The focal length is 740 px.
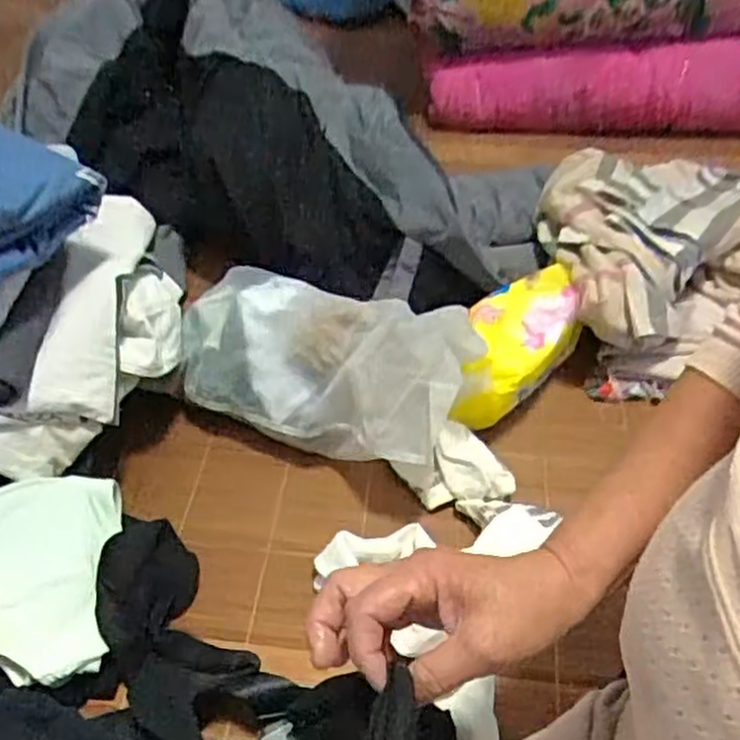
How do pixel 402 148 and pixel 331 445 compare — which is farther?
pixel 402 148

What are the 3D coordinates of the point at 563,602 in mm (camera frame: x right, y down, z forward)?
(92, 113, 340)

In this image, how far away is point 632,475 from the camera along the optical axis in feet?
1.240

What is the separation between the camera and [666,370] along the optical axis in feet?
2.492

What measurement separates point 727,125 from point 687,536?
1080 mm

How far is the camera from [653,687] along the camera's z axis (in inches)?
9.88

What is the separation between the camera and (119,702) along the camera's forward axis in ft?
1.573

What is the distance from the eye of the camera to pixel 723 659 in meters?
0.221

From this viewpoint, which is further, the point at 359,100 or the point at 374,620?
the point at 359,100

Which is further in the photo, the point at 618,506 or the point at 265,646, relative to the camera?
the point at 265,646

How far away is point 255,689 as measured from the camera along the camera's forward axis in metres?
0.477

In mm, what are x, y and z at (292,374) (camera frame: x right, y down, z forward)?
(-70, 13, 672)

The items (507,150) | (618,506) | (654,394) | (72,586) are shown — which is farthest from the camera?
(507,150)

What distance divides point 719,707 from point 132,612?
41.6 centimetres

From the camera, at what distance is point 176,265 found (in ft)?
3.066

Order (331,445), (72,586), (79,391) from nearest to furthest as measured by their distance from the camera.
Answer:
1. (72,586)
2. (79,391)
3. (331,445)

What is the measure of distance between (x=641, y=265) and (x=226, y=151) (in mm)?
494

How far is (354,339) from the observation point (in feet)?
2.135

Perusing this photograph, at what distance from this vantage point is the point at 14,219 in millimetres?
533

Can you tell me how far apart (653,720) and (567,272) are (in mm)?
552

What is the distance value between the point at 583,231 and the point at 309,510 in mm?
387

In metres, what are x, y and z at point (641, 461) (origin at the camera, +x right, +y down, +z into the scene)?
(0.137, 0.051, 0.381)

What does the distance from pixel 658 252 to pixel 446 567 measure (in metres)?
0.509
